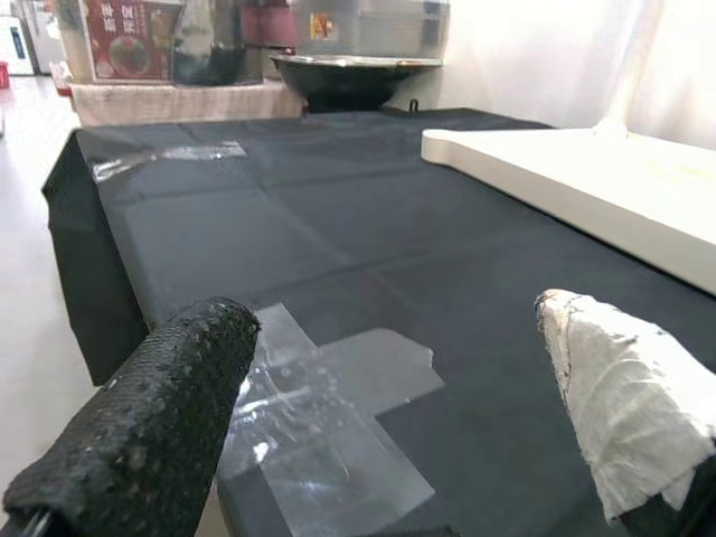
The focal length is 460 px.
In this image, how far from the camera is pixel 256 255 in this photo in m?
0.333

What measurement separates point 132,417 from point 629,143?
757mm

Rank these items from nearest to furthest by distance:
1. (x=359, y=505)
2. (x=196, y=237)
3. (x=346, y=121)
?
(x=359, y=505) → (x=196, y=237) → (x=346, y=121)

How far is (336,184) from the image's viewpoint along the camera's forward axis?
489 mm

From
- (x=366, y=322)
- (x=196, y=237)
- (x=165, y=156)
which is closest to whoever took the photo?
(x=366, y=322)

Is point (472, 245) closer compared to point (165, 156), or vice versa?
point (472, 245)

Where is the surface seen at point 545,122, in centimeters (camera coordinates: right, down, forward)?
(35.1, -27.6, 87.9)

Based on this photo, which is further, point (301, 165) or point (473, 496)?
point (301, 165)

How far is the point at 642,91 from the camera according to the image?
737 mm

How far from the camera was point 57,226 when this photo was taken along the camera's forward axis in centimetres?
68.8

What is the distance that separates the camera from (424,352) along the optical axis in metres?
0.244

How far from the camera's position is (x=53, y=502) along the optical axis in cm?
5.2

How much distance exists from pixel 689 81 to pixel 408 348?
2.358 feet

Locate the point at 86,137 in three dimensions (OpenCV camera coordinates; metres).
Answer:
(-0.367, -0.169, 0.598)

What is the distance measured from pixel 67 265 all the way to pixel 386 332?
67.2cm

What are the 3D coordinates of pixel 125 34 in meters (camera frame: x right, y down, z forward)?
(-0.526, -0.509, 0.997)

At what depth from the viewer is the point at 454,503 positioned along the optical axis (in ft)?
0.543

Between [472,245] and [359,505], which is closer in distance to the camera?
[359,505]

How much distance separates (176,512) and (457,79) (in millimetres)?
1091

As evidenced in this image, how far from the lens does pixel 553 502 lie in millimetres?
167

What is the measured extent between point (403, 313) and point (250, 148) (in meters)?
0.365

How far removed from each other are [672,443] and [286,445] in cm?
15.3

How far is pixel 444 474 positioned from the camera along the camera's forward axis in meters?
0.176
